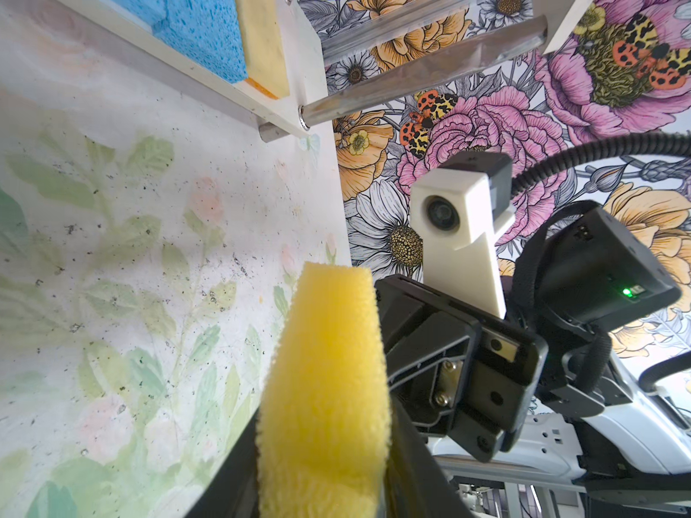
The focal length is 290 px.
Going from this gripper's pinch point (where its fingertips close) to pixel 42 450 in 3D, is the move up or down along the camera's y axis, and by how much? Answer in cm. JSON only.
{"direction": "down", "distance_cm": 5.1}

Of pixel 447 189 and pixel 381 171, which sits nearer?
pixel 447 189

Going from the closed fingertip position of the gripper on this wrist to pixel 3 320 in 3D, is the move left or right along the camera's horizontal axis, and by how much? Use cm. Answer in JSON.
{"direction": "left", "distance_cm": 17.4}

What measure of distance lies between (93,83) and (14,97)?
0.052 metres

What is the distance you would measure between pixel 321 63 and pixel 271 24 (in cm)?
45.3

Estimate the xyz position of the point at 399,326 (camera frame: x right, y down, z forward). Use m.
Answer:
(0.029, 0.034, 0.162)

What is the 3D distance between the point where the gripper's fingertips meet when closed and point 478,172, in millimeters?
117

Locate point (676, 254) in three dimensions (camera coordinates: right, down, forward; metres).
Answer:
(0.641, -0.009, 0.602)

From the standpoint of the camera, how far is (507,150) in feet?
2.206

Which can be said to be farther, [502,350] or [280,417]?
[502,350]

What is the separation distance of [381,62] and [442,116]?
212 mm

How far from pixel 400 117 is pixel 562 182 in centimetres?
38.5

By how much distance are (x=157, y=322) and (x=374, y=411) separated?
22.0cm

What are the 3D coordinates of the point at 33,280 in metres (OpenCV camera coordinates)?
(-0.177, 0.011, 0.157)

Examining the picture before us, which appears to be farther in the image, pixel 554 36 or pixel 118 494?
pixel 554 36

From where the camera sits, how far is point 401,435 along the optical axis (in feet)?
0.250

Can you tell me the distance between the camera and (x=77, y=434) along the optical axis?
17.0cm

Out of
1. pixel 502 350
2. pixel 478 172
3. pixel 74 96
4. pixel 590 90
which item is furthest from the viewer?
pixel 590 90

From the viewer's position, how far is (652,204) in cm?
60.6

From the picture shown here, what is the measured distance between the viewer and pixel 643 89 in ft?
1.950

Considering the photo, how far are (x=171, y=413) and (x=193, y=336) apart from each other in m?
0.057

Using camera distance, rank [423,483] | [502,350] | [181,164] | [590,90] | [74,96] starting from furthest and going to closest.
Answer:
1. [590,90]
2. [181,164]
3. [74,96]
4. [502,350]
5. [423,483]

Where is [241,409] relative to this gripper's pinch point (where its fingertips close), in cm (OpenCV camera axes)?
(-10.4, 9.8, 20.9)

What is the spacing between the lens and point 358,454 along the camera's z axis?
2.59 inches

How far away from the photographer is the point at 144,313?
21.6 centimetres

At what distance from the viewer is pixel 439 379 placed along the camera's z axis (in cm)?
16.7

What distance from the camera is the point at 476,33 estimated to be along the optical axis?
67.5cm
